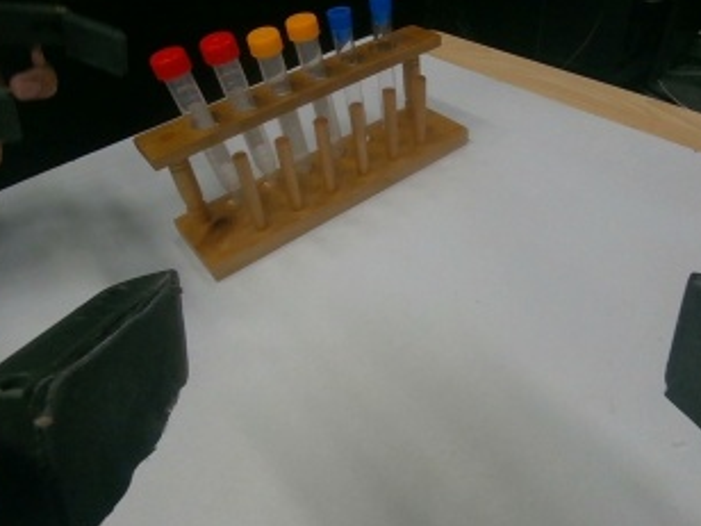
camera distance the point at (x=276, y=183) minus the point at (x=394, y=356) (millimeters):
106
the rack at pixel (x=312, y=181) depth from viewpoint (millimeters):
384
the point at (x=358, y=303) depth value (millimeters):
311
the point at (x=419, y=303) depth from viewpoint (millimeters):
304
